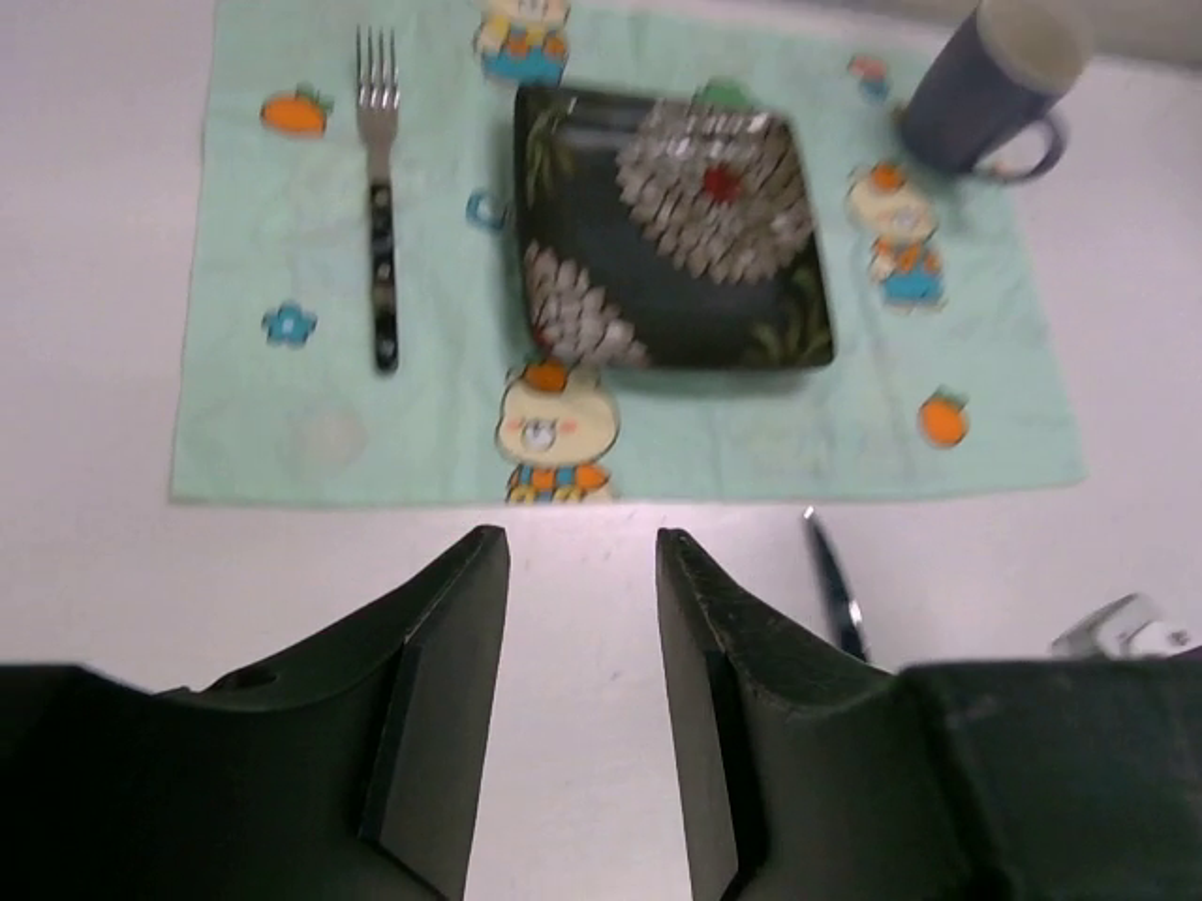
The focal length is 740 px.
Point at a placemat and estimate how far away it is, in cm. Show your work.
Location: (936, 402)
Edges: (196, 253), (1022, 253)
Apparent size = 1022 - 196 = 826 px
True size ≈ 55.4 cm
Distance = focal length × true size / apparent size = 740 × 55.4 / 826 = 49.6 cm
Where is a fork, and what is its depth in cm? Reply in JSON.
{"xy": [372, 64], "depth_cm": 45.1}
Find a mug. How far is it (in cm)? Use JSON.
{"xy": [1017, 55], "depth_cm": 48.9}
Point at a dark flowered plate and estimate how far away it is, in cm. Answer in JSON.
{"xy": [669, 244], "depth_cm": 46.0}
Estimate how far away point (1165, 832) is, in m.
0.029
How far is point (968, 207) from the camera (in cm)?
54.6
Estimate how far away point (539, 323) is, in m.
0.401
